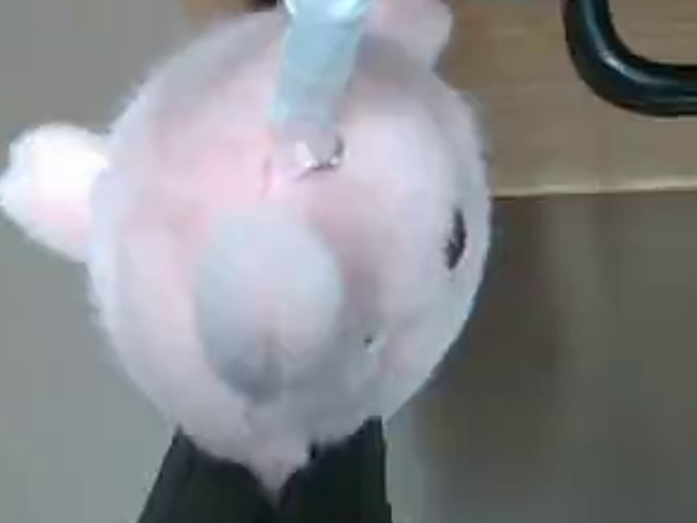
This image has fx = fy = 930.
Tell me how far into the scene the spot at pixel (x=578, y=426) sits, measured from the camera. Give it in centimeters. Leave out the unit.
40.6
need distance the spot at pixel (x=578, y=426) to the spot at pixel (x=51, y=51)
Give it in centimeters. Leave out the unit.
30.5
Compute the depth of the spot at pixel (x=660, y=476) in camera coordinates. Give it in centimeters. Leave out the unit.
40.1
If you stretched a string from the spot at pixel (x=497, y=364) straight to the spot at pixel (x=628, y=204), how long would it be in centimeters? Leave out the unit.
9.4
the camera and the spot at pixel (x=13, y=337) more than 30 cm apart?
Yep
How far away from the viewer does the spot at pixel (x=63, y=5) sit in centimeters? Leave out the unit.
45.1
From the camera, how far is the spot at pixel (x=628, y=204) in centimeters? Leave out the unit.
41.7
